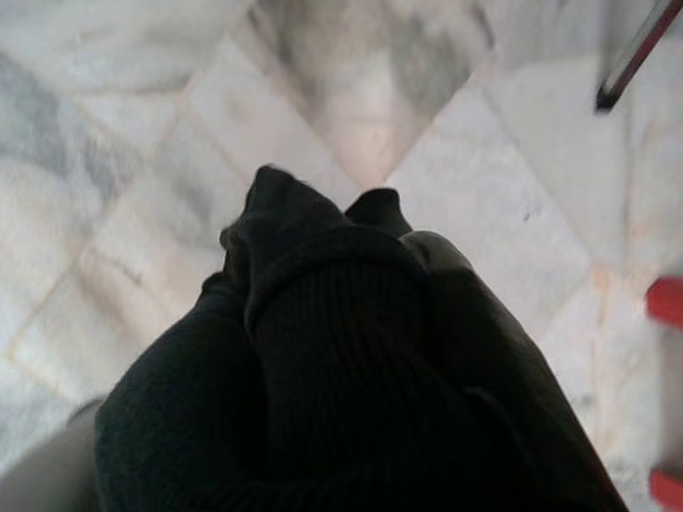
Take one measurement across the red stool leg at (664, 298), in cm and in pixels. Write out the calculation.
Actual size: about 6.5 cm
Edge pixels: (664, 276), (664, 321)
Size in pixels = 321 - 276 = 45 px
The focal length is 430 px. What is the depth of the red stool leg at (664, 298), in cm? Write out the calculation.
Depth = focal length * actual size / size in pixels = 430 * 6.5 / 45 = 62.1 cm
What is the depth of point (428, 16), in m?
0.578
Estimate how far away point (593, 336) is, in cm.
63.4
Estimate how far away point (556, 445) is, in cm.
7.1
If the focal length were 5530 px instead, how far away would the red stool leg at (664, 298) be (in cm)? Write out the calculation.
Depth = focal length * actual size / size in pixels = 5530 * 6.5 / 45 = 798.8 cm
